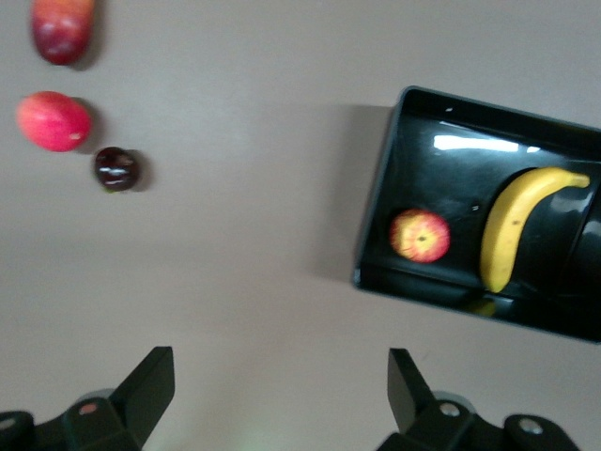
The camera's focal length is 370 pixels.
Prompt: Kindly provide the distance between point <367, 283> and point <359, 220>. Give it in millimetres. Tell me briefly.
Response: About 102 mm.

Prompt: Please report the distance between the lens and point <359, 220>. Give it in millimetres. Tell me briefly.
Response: 526 mm, roughly.

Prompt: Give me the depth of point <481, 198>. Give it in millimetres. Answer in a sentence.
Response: The camera is 510 mm from point <481, 198>.

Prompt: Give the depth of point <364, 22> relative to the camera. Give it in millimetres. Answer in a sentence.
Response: The depth is 470 mm.

